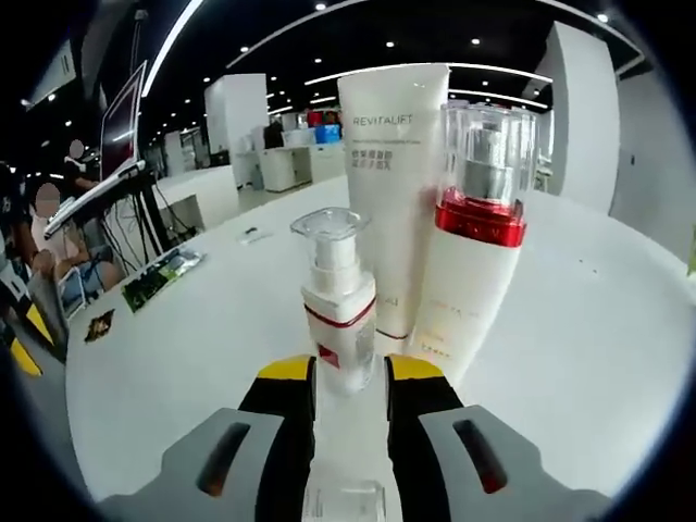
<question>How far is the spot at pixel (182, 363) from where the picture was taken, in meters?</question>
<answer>From the lens, the spot at pixel (182, 363) is about 0.15 m away.</answer>
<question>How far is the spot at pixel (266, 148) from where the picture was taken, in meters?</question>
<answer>From the lens, the spot at pixel (266, 148) is about 3.21 m away.</answer>
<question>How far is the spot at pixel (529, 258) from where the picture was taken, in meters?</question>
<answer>From the lens, the spot at pixel (529, 258) is about 0.26 m away.</answer>
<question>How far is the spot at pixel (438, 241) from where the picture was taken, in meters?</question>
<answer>From the lens, the spot at pixel (438, 241) is about 0.09 m away.</answer>
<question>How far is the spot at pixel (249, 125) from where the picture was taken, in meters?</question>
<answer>From the lens, the spot at pixel (249, 125) is about 3.59 m away.</answer>
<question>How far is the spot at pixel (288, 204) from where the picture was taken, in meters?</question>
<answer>From the lens, the spot at pixel (288, 204) is about 0.52 m away.</answer>
